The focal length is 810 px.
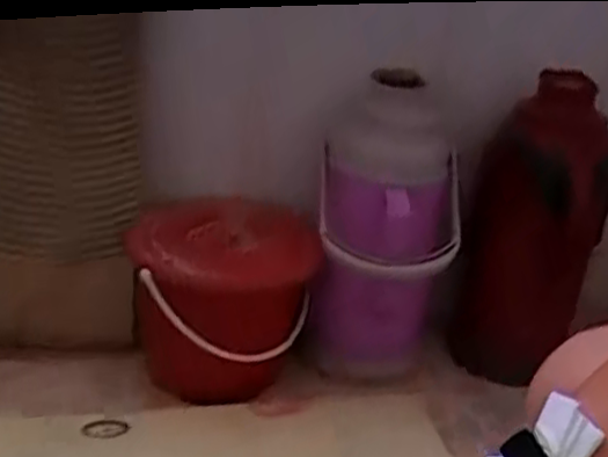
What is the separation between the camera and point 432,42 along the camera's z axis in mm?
890

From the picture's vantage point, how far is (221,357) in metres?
0.955

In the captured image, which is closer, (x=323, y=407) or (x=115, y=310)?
(x=323, y=407)

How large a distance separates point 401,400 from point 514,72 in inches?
16.60

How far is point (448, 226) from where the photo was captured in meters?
0.934

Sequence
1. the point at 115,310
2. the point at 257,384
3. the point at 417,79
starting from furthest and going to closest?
the point at 115,310 > the point at 257,384 > the point at 417,79

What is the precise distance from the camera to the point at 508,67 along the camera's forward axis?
93.9 cm

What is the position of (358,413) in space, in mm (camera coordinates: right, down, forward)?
(66, 223, 984)

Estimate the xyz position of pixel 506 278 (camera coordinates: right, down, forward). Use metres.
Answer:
(0.253, 0.063, 1.011)

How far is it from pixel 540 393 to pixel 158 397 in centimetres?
50.4

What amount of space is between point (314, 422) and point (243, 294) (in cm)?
17.5

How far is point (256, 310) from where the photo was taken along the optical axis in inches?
39.01

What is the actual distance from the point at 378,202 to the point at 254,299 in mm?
188

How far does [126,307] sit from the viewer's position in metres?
1.237

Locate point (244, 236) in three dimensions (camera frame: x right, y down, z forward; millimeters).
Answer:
(-70, 9, 968)

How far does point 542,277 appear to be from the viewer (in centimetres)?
101.5

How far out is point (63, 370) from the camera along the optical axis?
106.4 cm

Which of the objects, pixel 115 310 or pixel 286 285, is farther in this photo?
pixel 115 310

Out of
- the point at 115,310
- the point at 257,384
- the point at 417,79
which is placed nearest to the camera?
the point at 417,79

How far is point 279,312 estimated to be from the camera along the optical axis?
102.6 cm

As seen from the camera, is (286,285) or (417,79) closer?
(417,79)

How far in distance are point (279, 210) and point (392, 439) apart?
1.004 feet

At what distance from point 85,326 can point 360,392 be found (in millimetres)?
474
